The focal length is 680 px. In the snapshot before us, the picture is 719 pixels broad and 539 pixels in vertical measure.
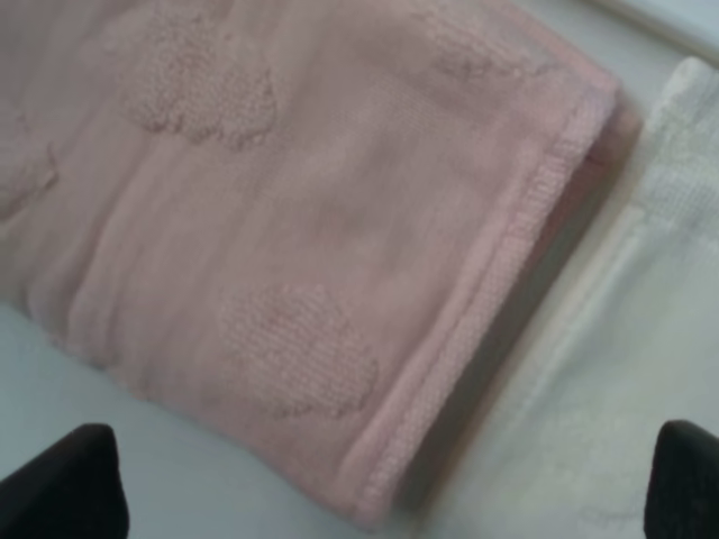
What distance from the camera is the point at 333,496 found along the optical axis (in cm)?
14.3

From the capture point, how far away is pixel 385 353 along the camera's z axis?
0.14 m

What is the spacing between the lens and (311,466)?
145 millimetres

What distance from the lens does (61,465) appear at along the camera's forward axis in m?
0.09

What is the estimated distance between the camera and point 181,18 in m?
0.15

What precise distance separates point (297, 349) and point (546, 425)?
71 mm

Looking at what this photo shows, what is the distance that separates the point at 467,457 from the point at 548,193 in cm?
7.4

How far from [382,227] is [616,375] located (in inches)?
2.88

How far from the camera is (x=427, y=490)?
0.17 m

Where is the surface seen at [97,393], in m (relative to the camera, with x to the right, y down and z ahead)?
(-0.068, 0.032, 0.178)

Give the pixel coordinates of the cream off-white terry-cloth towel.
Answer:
[629, 338]

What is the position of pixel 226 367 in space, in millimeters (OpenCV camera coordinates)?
(-29, 21, 148)

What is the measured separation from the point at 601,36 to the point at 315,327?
9.8 cm

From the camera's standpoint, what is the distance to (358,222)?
0.494ft

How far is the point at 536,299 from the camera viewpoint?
0.17 metres
